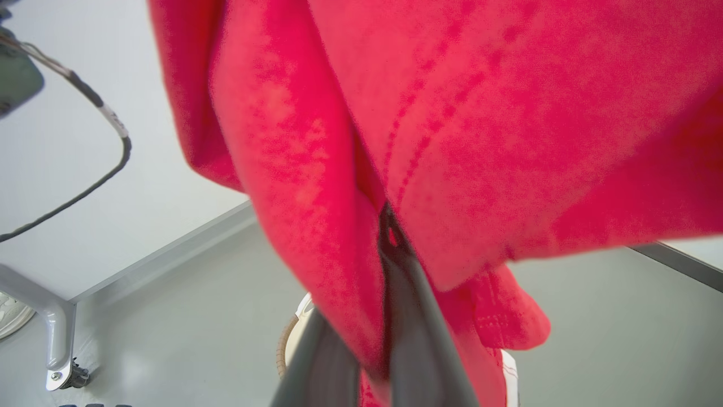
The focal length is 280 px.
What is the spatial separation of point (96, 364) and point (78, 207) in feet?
1.08

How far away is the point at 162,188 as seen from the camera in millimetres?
622

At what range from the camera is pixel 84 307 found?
0.65m

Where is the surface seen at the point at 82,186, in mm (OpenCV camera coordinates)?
(-557, -28, 535)

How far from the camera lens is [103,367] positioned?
542 mm

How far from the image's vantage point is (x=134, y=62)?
1.656 feet

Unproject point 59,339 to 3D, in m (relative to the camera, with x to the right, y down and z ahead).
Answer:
(-0.593, 0.273, 0.512)

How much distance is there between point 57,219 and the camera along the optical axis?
54.1 cm

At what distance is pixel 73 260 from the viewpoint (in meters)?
0.58

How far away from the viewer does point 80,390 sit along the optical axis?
511 mm

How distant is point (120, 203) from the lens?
0.59m

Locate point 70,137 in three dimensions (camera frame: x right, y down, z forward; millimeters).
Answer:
(-540, -119, 494)

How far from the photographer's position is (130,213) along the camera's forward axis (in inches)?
23.98
